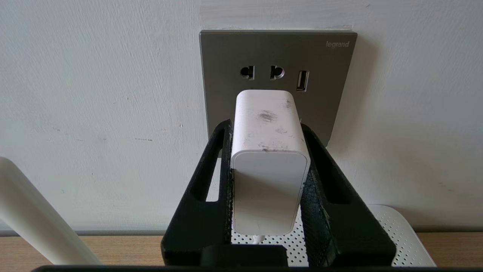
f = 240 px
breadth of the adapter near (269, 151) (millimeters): 30
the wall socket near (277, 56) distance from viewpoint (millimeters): 137
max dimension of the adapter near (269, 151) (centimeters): 7.1
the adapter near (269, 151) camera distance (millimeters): 89
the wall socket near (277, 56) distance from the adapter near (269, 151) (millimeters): 71
